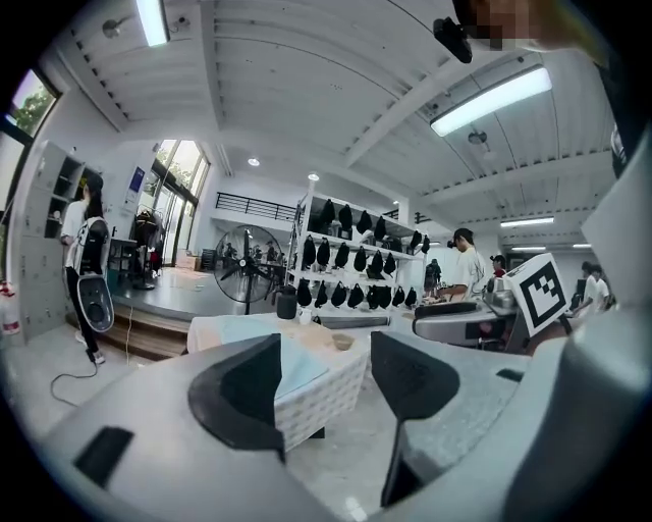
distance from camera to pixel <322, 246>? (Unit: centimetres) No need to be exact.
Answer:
153 centimetres
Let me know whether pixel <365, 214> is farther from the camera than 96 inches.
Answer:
no
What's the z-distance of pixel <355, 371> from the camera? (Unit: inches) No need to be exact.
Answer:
24 inches
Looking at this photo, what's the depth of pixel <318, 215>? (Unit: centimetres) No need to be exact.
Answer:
167 centimetres
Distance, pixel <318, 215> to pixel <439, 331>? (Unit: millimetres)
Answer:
1639 millimetres
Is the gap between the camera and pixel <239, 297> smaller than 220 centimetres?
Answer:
yes
